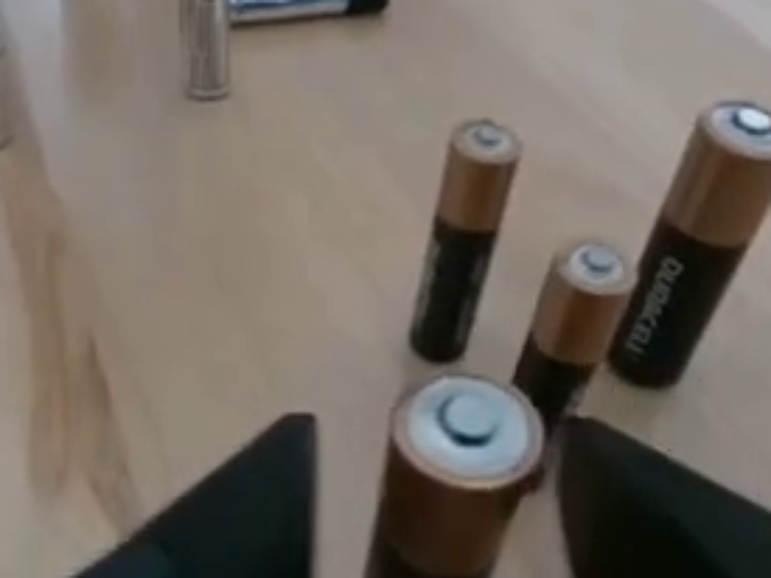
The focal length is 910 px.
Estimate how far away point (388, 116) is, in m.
0.20
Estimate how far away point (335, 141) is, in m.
0.19
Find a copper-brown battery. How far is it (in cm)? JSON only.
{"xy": [461, 450], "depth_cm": 8.1}
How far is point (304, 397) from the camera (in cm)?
14.5
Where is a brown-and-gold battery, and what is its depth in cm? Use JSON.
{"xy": [480, 144], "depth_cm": 12.5}
